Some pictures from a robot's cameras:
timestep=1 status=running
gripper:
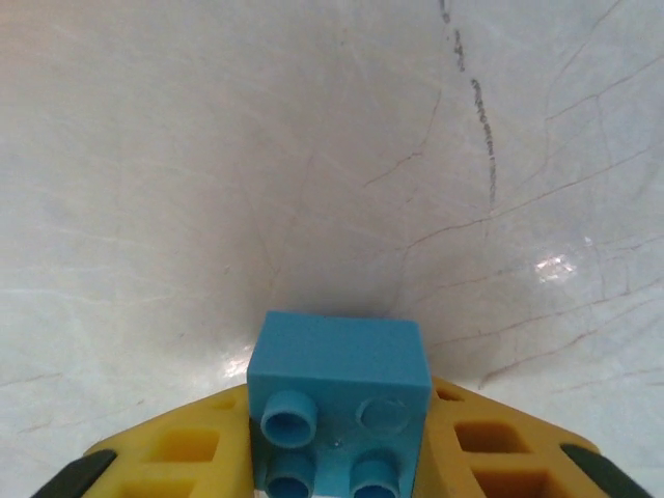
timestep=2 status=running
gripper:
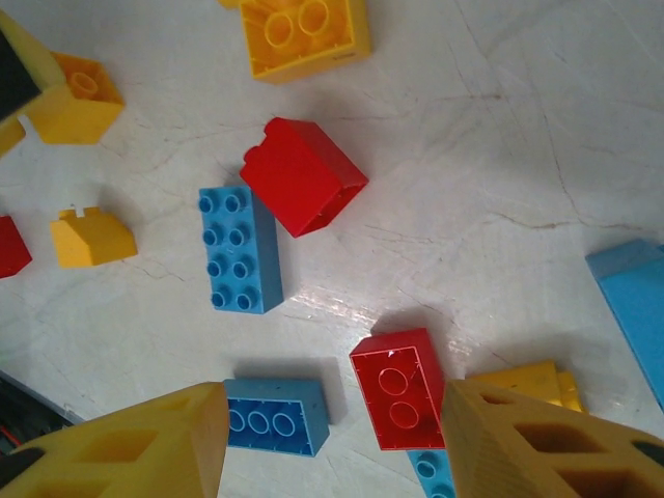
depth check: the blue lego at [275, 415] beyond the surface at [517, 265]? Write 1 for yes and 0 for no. 1
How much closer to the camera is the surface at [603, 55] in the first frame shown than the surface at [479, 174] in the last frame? 97 mm.
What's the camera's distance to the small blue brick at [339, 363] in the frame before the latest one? 73 mm.
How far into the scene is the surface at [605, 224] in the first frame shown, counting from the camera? 79 mm.
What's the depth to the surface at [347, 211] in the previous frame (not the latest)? 84 mm.
